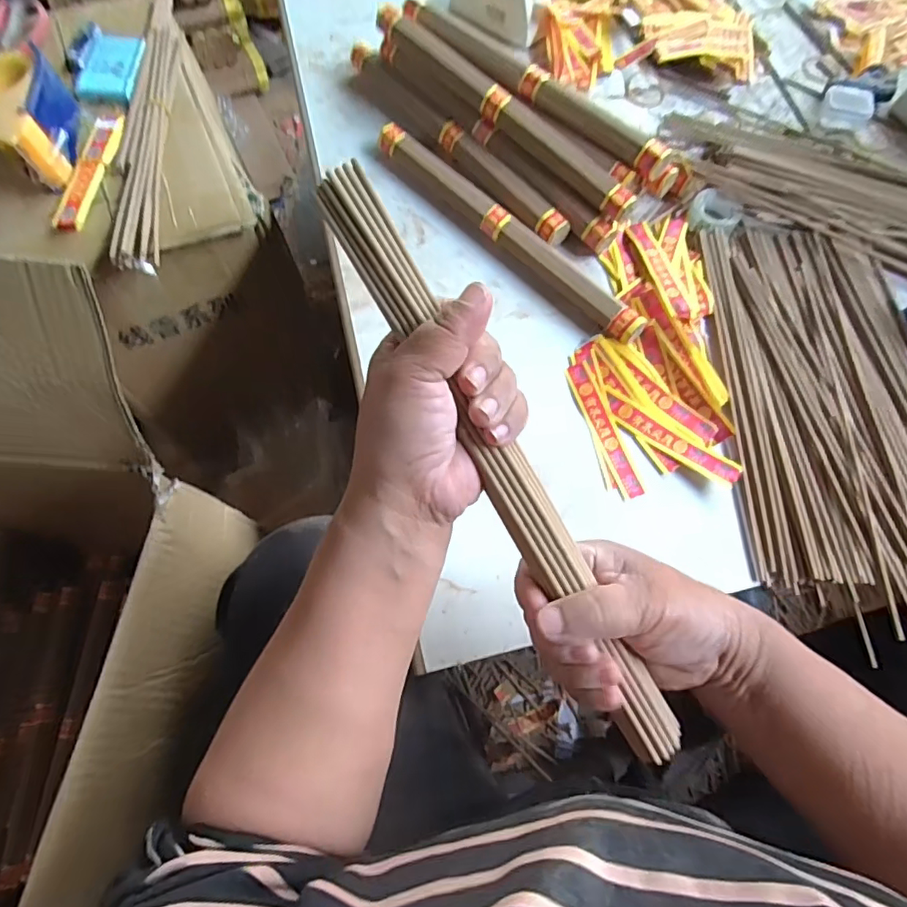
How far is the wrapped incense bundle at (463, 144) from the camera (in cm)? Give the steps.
Edge pixels: (350, 54), (562, 243)
Actual span ~ 28.1 cm
Apparent span = sqrt((562 - 350)**2 + (243 - 54)**2) = 284 px
Focal length ~ 540 px
Distance from the camera = focal length * actual span / apparent span = 540 * 28.1 / 284 = 53.4 cm
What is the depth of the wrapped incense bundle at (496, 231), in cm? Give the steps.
Edge pixels: (378, 134), (637, 337)
Actual span ~ 30.1 cm
Apparent span = sqrt((637 - 378)**2 + (337 - 134)**2) = 329 px
Distance from the camera = focal length * actual span / apparent span = 540 * 30.1 / 329 = 49.4 cm
